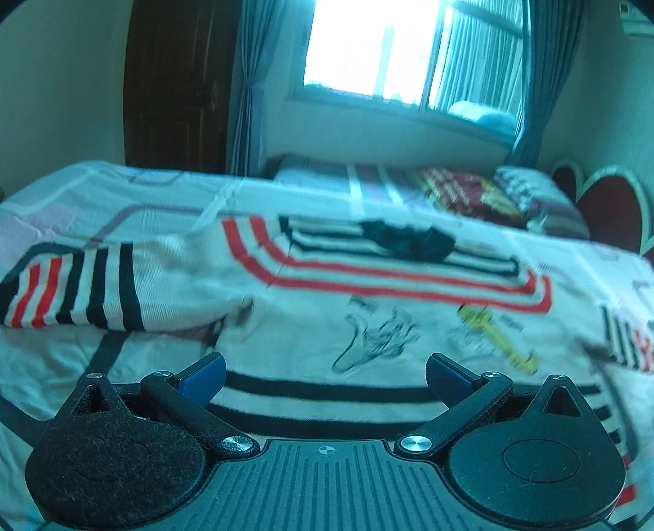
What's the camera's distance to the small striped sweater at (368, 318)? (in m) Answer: 0.304
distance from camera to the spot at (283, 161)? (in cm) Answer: 168.4
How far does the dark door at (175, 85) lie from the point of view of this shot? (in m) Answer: 1.446
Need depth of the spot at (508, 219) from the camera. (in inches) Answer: 51.2
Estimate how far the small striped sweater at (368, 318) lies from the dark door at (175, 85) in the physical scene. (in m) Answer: 1.962
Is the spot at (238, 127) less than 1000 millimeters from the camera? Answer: No.
